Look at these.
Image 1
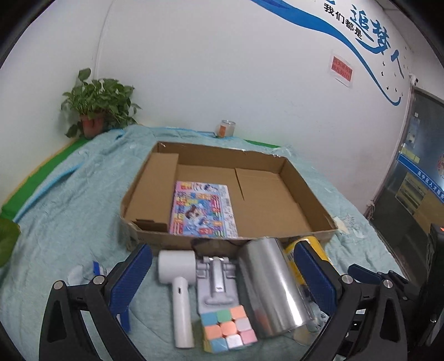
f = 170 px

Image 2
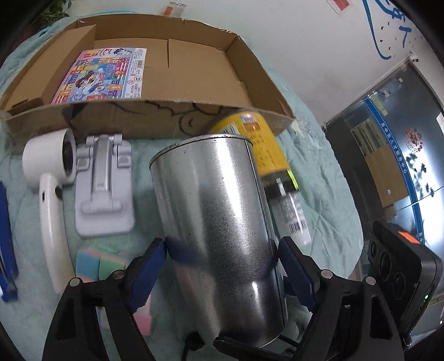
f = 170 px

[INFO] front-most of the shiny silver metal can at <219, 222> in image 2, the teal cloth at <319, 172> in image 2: shiny silver metal can
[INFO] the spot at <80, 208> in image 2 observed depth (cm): 12.0
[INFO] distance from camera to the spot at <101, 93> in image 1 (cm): 58.3
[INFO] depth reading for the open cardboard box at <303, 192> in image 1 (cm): 46.9
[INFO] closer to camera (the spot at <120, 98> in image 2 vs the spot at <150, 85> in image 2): spot at <120, 98> in image 2
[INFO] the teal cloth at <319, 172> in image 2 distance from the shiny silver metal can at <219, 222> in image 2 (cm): 35.7
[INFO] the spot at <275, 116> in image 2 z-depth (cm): 20.9
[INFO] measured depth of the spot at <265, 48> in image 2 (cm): 80.7
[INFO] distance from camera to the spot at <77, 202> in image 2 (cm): 12.0
